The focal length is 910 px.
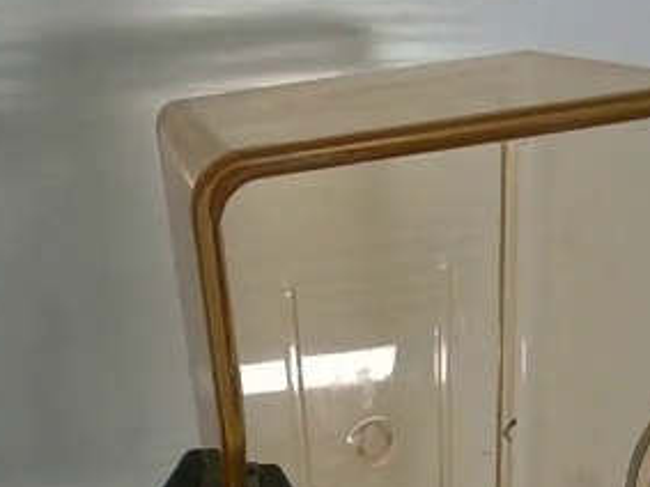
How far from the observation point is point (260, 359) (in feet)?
0.584

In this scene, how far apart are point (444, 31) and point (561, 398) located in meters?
0.091

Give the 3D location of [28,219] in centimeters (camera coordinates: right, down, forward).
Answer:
(-7.0, -0.6, 21.0)

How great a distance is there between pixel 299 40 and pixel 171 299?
6.9cm

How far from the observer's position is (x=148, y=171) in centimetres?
21.4

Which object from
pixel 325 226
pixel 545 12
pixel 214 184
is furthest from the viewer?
pixel 545 12

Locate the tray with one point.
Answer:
(504, 127)

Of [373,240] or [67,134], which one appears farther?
[67,134]

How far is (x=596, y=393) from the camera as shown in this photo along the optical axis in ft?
0.611

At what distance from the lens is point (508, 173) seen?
17.8 cm

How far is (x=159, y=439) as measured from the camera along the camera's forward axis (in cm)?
23.1

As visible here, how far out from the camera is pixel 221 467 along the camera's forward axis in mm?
127

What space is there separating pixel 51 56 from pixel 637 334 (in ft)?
0.450

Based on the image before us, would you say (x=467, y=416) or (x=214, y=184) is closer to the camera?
(x=214, y=184)

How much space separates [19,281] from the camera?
0.697ft

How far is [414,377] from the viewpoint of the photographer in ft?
0.607

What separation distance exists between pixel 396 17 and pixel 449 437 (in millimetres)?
98

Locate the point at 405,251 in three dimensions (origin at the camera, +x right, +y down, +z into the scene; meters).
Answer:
(0.015, 0.002, 0.180)
